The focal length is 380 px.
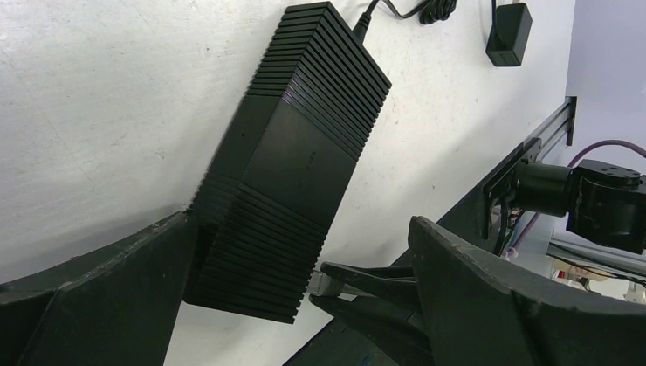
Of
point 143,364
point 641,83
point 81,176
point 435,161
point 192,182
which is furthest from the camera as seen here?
point 641,83

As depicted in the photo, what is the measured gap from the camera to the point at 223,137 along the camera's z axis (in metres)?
0.169

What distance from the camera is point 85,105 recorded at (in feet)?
0.414

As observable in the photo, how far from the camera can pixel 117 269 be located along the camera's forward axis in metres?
0.091

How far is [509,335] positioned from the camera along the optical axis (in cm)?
7.3

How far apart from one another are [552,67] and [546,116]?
7.1 centimetres

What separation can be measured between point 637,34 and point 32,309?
2.577 feet

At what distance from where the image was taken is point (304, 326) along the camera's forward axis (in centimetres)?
23.7

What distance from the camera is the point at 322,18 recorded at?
0.538ft

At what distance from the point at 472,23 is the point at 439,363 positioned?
1.023 ft

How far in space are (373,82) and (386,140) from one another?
74mm

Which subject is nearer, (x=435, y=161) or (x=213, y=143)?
(x=213, y=143)

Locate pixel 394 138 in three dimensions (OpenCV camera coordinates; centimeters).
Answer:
(5.1, -3.2, 27.3)

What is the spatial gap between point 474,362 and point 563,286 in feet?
0.086

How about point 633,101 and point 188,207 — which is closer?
point 188,207

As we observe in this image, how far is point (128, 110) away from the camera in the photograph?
0.137 meters

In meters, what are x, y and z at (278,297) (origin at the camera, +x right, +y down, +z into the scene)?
(-0.021, 0.053, 0.176)

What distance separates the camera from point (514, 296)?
72 mm

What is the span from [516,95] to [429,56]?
0.222 m

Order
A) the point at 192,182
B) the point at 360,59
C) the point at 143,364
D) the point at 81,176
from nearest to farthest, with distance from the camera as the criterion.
the point at 143,364
the point at 81,176
the point at 192,182
the point at 360,59

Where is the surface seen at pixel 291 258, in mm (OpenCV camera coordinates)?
(-15, 35, 177)

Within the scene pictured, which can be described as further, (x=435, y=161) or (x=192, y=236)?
(x=435, y=161)

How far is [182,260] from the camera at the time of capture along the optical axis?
13.5 cm
